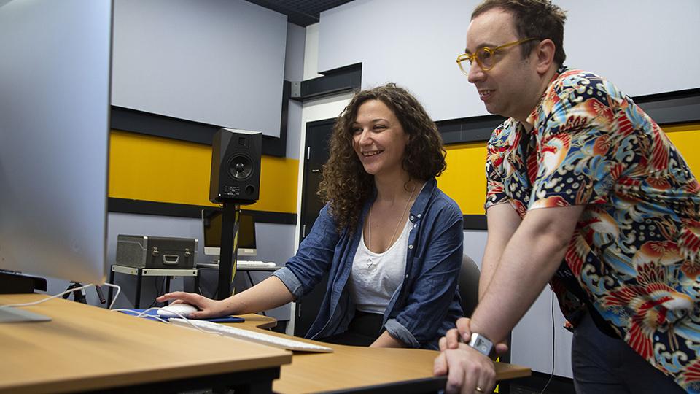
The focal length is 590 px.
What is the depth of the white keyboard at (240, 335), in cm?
120.9
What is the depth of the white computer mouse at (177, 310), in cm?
155.2
